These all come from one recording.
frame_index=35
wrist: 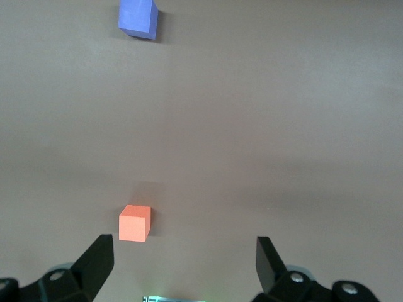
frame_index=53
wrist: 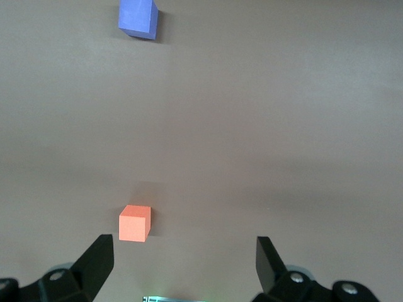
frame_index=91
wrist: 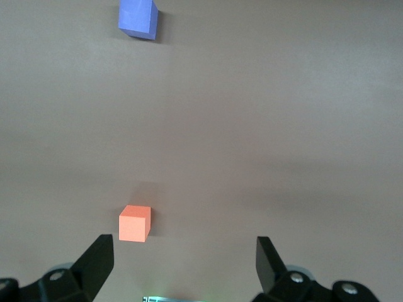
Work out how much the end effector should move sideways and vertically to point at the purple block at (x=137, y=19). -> 4.3 inches to the left, 10.8 inches up
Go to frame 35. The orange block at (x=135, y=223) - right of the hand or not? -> No
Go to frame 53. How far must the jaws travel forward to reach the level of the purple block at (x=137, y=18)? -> 13.0 inches
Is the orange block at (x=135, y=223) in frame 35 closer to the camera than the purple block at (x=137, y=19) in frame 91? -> No
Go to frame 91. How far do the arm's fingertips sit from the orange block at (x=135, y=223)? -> 17.1 inches
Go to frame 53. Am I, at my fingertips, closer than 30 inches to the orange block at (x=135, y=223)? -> Yes
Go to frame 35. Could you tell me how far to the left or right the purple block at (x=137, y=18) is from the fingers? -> 4.3 inches to the left
